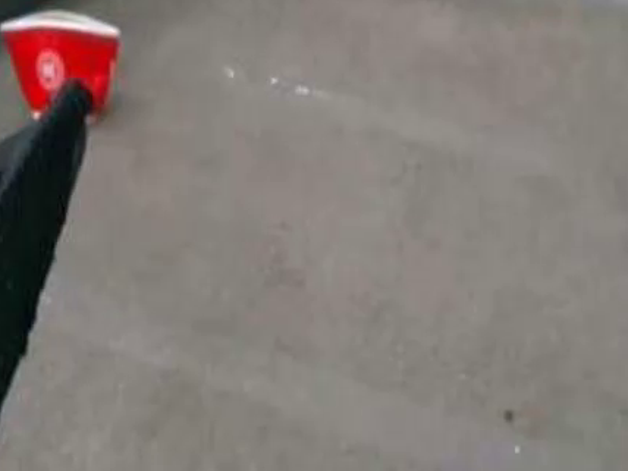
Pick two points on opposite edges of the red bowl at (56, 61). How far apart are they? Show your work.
True size ≈ 13.3 cm
Edge pixels: (11, 61), (117, 63)
Apparent size = √((117 - 11)² + (63 - 61)²) = 106 px
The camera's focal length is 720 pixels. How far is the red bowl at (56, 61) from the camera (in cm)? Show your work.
Depth = focal length × true size / apparent size = 720 × 13.3 / 106 = 90.3 cm
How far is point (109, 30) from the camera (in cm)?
89.1
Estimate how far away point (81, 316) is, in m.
0.674
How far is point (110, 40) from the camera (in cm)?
88.7
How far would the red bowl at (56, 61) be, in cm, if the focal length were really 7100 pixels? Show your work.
Depth = focal length × true size / apparent size = 7100 × 13.3 / 106 = 890.8 cm
